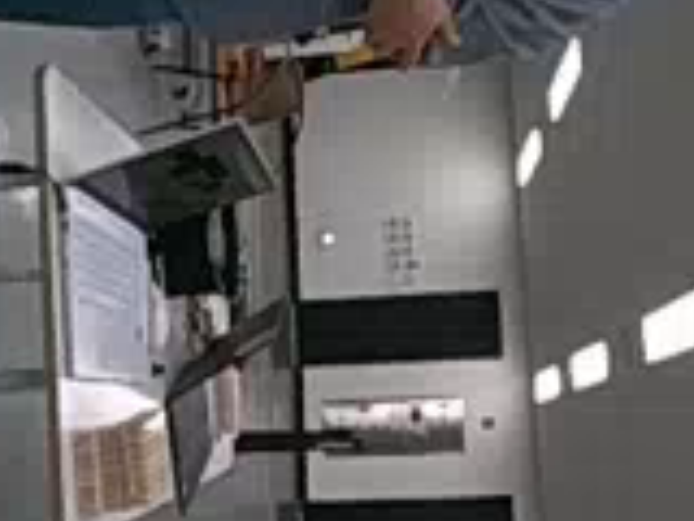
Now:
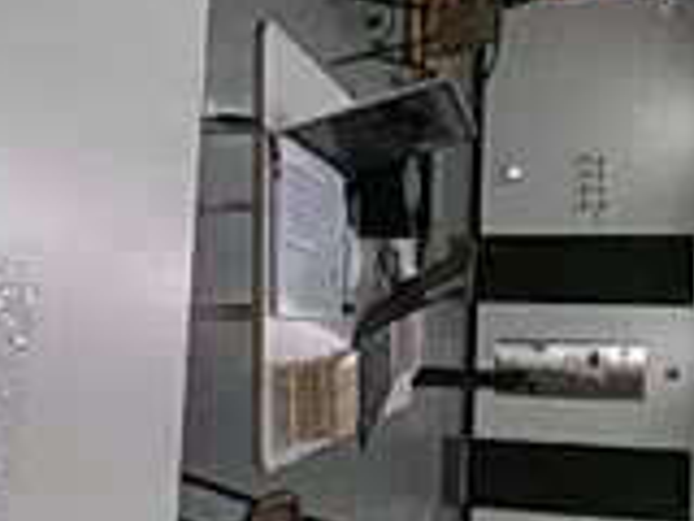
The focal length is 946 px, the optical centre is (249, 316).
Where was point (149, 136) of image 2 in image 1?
out of view
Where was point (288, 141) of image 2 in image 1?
[77, 191]
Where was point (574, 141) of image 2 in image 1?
[381, 206]
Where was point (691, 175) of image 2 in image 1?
[489, 235]
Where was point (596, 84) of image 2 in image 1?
[397, 152]
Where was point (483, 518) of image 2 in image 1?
out of view
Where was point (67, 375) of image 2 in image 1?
out of view
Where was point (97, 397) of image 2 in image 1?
out of view
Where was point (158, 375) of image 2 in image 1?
out of view
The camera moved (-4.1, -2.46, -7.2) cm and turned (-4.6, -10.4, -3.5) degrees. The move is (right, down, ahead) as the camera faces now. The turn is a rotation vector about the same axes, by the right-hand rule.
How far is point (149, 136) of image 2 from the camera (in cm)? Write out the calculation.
Match in image 1: out of view, so can't triangulate
Depth by eye ≈ 62.6 cm
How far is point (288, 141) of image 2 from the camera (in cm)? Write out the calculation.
Match in image 1: (77, 191)
Lens distortion: small
Corrected for the turn = (77, 191) rotated by (4.6, 10.4, 3.5) degrees = (260, 110)
Shift in y = 110 − 141 = -31 px
Pixels from centre = 110 − 316 = -206 px
Depth = (focal length × move down − pixels from centre × move ahead) ÷ shift = (946 × (-2.46) − (-206) × (-7.2)) ÷ (-31) = (-2327.16 − 1483.2) ÷ (-31) = -3810.36 ÷ (-31) = 122.9 cm
